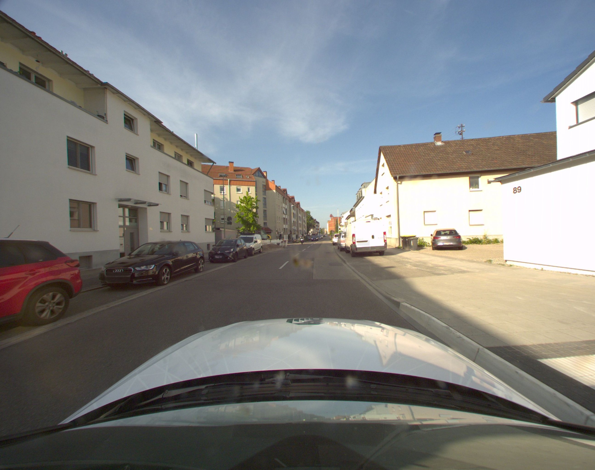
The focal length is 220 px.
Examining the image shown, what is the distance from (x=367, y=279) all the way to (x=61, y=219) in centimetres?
1271

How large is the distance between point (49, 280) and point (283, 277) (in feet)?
18.4

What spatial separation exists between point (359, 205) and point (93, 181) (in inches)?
1539

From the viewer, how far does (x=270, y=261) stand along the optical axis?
1360 cm

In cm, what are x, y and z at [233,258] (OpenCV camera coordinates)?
(-411, 144, 1334)

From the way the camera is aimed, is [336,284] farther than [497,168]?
No

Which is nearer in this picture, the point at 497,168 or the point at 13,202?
the point at 13,202

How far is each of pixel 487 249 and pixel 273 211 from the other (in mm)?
41190

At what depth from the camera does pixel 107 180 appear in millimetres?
11534

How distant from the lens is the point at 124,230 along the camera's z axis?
521 inches

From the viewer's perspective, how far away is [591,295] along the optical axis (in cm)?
418

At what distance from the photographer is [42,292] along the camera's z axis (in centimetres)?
398

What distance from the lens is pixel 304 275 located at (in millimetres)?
8336

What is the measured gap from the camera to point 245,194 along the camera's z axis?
4492cm

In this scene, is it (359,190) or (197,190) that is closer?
(197,190)

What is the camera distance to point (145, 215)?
14167mm

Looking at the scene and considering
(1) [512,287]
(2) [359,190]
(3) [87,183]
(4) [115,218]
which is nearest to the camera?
(1) [512,287]

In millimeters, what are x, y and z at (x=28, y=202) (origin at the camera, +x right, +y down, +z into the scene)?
(-10254, -1158, 8369)

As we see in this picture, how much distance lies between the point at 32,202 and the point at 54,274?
24.0ft

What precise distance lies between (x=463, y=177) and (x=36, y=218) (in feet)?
84.6

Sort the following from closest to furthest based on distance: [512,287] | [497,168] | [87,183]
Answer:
[512,287], [87,183], [497,168]

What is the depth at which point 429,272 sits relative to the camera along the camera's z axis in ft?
25.6

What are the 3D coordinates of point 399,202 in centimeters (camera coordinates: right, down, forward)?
(839, -262, 1905)
